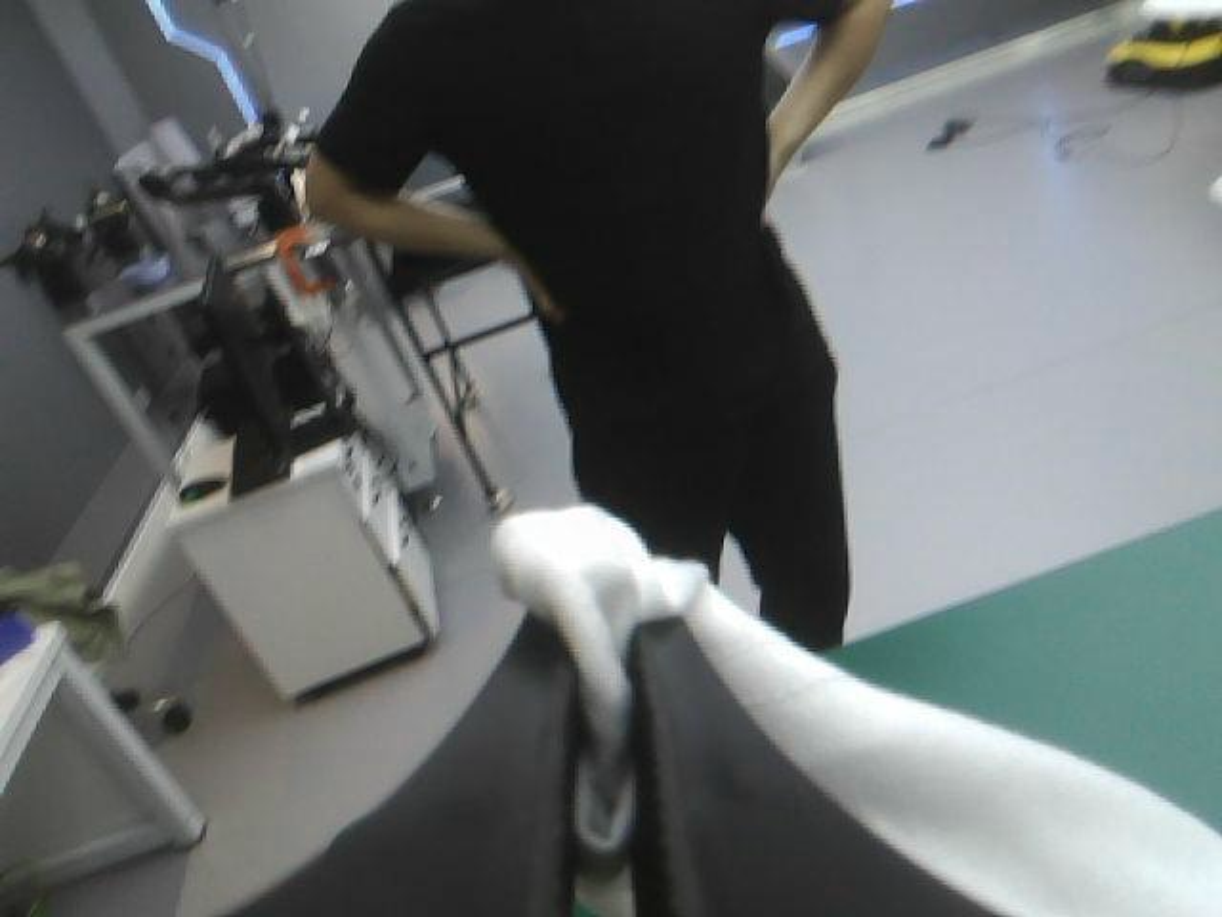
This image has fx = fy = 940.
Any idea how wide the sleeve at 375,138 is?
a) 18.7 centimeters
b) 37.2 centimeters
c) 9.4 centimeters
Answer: c
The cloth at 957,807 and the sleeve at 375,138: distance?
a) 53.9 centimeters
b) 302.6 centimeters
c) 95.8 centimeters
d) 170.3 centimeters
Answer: c
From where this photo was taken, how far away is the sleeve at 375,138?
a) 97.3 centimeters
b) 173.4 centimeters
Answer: a
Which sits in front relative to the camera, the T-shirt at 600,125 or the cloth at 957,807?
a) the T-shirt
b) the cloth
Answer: b
